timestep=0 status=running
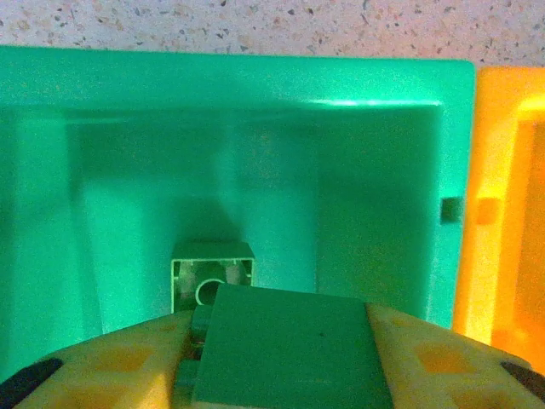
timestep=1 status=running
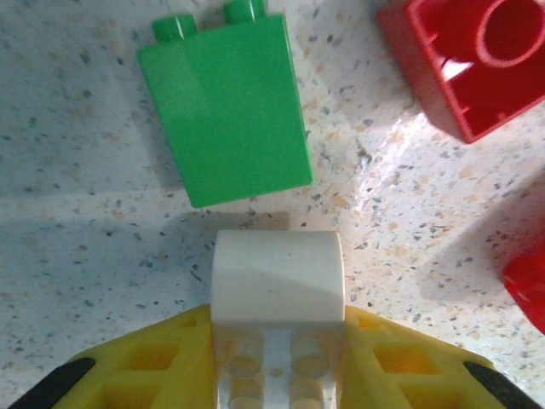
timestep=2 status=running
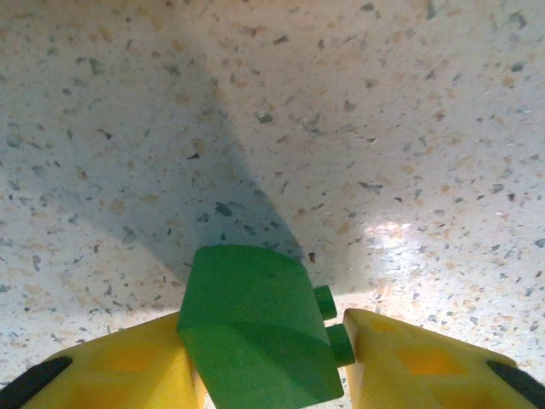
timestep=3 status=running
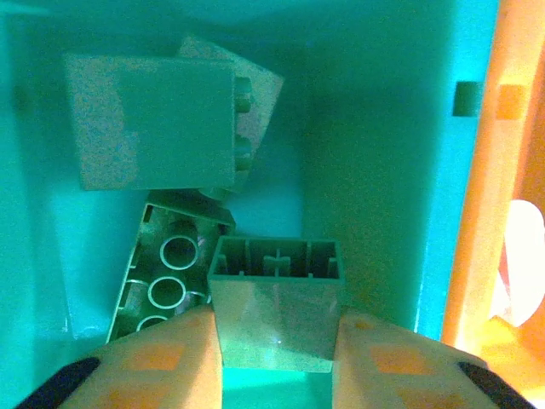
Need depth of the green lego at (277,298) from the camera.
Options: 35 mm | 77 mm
77 mm
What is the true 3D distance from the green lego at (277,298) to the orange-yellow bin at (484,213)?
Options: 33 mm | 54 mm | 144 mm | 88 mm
54 mm
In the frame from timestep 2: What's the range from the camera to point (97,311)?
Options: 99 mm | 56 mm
99 mm
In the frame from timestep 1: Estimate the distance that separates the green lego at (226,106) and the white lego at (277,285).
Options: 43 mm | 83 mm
43 mm
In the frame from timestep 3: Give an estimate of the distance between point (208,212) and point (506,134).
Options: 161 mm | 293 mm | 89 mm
89 mm
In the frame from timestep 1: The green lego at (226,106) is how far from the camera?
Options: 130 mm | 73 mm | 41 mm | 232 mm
73 mm
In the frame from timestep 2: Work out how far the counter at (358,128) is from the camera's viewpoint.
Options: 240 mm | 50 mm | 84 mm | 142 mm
84 mm
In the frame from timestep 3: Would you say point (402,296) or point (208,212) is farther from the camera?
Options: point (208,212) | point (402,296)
point (208,212)
